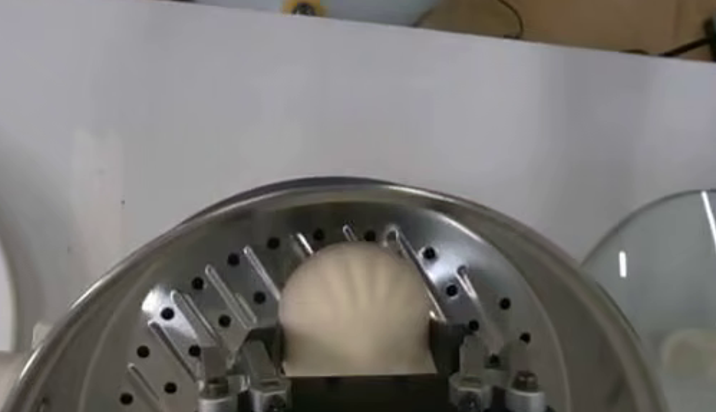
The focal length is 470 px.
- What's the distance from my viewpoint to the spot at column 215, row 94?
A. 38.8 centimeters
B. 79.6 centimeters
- A
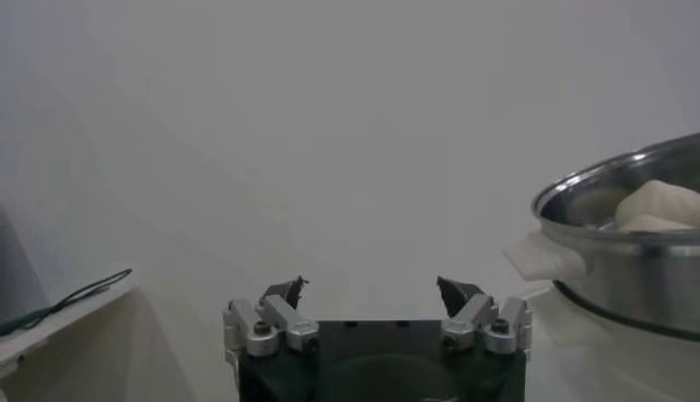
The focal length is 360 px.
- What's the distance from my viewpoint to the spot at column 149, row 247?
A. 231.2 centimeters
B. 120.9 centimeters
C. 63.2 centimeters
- C
